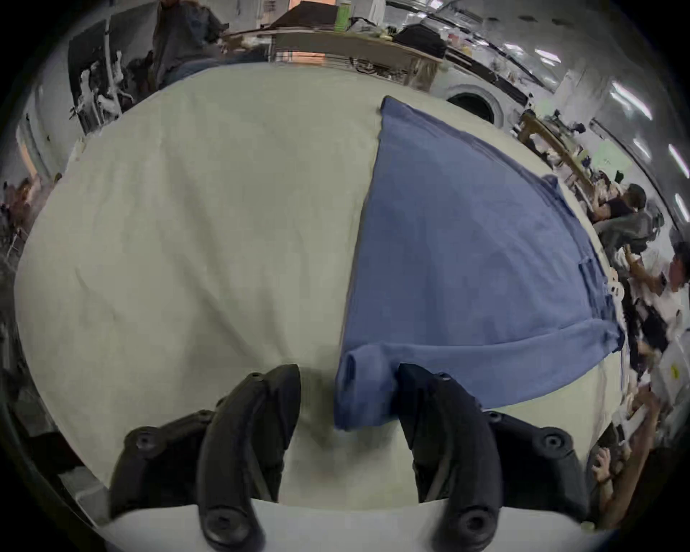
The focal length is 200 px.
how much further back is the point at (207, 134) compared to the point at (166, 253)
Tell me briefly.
Depth difference is 4.8 cm.
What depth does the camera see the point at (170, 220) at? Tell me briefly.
Depth: 10.2 cm.
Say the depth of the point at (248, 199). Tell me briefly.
Roughly 11.9 cm.
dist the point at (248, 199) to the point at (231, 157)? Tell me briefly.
Looks like 5.7 cm.
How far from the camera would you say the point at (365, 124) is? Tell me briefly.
That's 19.2 cm.
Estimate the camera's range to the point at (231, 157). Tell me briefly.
Estimated at 13.2 cm.
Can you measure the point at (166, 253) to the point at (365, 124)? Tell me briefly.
Around 22.9 cm, point to point.
